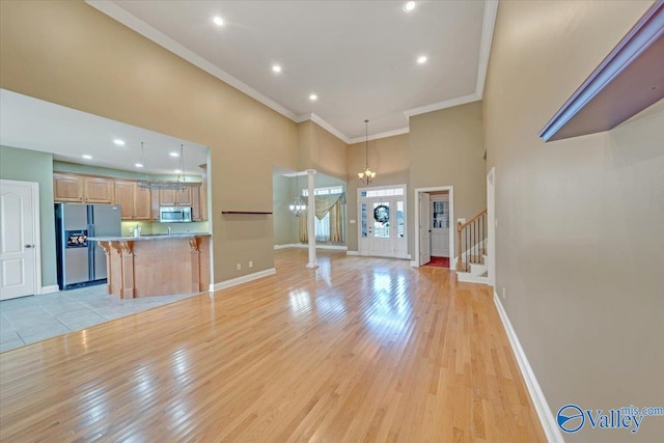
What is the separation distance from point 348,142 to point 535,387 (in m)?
8.42

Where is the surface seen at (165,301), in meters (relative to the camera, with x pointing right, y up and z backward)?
(-2.93, -1.41, -4.28)

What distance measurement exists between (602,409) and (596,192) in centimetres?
96

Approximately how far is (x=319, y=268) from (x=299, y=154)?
3362 mm

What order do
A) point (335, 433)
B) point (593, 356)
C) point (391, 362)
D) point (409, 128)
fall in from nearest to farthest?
point (593, 356)
point (335, 433)
point (391, 362)
point (409, 128)

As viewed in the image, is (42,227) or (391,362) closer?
(391,362)

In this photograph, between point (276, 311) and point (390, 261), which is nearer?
point (276, 311)

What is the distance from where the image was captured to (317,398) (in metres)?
1.90

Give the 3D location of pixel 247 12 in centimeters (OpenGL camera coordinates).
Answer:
(-121, 297, -347)

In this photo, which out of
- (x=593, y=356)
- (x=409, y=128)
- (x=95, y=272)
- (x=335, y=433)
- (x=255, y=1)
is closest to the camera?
(x=593, y=356)

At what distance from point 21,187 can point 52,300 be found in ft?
7.47

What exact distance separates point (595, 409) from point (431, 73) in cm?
560

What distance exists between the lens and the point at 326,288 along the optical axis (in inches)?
193

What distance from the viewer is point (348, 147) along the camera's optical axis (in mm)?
9156

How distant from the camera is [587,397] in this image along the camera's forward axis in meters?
1.17

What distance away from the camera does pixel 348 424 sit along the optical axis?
5.42 ft

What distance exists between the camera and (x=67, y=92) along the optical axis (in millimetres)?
2982

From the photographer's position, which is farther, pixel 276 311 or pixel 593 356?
pixel 276 311

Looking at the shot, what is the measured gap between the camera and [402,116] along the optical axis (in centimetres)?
713

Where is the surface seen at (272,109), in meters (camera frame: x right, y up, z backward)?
(-1.51, 2.83, -6.14)

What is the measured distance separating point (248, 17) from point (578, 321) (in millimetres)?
4859

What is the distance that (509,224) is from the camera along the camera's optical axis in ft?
9.28

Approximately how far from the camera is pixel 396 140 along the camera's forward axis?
8336mm
